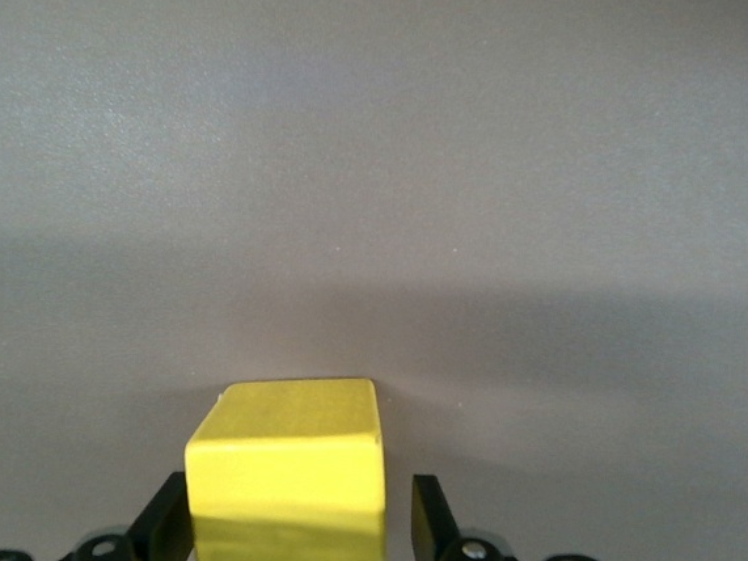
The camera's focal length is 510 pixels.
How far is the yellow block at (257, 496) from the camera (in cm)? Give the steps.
Physical span ≈ 4.9 cm
Edge pixels: (188, 498), (385, 493)
Span in the image = √((385 - 188)² + (498 - 493)²) = 197 px
Depth = focal length × physical span / span in the image = 510 × 4.9 / 197 = 12.7 cm
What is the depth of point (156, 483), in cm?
18.0
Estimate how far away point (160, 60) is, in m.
0.155
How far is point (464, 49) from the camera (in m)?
0.152
